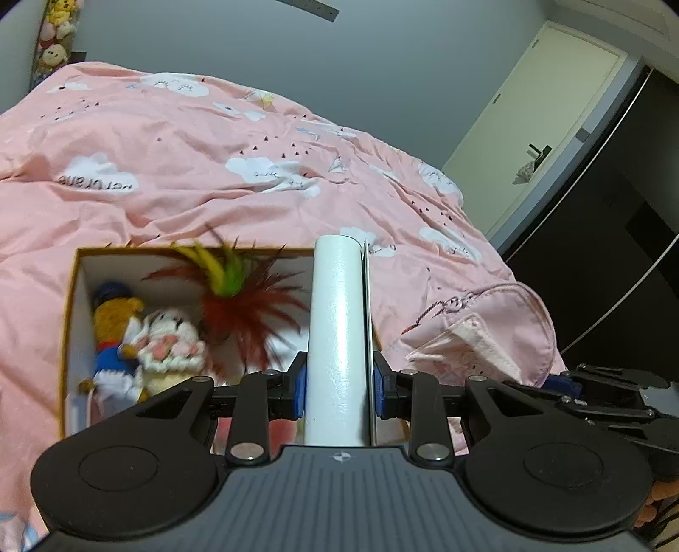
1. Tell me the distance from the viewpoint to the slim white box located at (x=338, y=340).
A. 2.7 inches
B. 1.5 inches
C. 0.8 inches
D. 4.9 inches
D
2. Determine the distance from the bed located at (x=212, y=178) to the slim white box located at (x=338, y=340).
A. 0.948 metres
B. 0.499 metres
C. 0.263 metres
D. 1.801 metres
B
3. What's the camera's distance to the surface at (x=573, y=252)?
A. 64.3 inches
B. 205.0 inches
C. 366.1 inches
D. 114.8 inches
A
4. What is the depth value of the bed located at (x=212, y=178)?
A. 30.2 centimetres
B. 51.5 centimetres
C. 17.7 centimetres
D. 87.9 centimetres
B
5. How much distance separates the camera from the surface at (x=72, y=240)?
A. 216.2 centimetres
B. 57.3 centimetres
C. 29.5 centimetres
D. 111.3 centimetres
C
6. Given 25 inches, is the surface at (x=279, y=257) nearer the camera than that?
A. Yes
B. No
A
